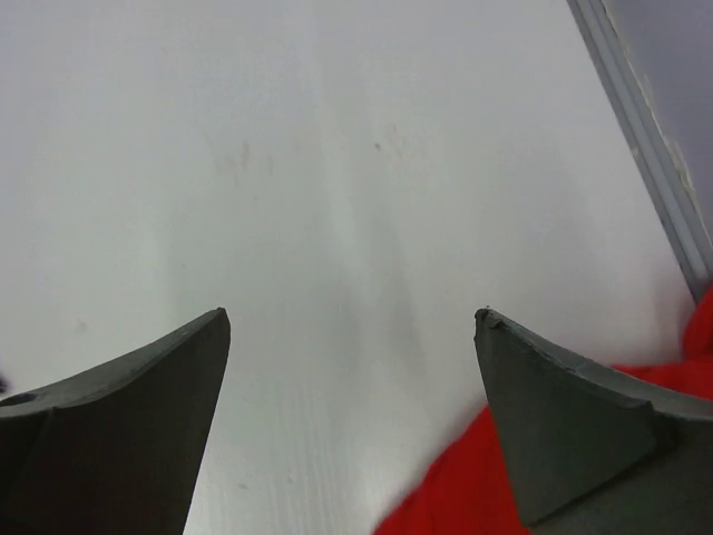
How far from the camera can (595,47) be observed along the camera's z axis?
35.0 cm

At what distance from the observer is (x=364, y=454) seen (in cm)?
24.9

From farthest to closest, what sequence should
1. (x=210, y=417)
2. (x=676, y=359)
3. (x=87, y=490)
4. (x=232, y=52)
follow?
(x=232, y=52)
(x=676, y=359)
(x=210, y=417)
(x=87, y=490)

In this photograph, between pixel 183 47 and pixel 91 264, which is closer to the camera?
pixel 91 264

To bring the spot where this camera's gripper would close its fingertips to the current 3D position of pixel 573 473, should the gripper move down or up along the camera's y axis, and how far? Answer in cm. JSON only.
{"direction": "down", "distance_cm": 2.3}

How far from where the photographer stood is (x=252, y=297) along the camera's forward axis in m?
0.275

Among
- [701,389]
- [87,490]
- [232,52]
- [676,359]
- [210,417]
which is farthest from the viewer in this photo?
[232,52]

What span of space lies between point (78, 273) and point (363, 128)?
0.704 feet

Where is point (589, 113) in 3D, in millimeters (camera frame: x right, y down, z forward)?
(177, -118, 326)

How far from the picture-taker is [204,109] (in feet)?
1.036

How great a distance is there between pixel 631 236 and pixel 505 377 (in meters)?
0.235

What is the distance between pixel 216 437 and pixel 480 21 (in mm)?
362

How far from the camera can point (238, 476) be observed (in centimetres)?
24.4

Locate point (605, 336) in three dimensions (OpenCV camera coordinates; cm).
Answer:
(15.8, 4.3, 27.4)

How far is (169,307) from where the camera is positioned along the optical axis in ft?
0.890

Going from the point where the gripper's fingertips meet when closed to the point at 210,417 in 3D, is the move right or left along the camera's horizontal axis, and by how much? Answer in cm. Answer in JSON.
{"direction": "left", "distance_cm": 4.2}

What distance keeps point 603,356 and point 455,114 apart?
0.194m

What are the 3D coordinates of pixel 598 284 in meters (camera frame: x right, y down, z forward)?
(0.160, 0.010, 0.284)

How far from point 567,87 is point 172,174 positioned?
301mm

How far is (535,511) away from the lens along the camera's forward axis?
0.102 metres

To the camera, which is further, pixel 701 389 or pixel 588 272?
pixel 588 272

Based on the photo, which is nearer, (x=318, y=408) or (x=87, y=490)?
(x=87, y=490)

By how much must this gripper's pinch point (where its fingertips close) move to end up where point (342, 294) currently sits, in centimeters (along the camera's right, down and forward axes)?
(-0.7, 0.0, 12.7)

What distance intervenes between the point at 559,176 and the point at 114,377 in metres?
0.306

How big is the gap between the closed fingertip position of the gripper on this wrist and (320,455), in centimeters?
13.5

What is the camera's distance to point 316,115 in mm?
317

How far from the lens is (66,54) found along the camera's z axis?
32.7cm
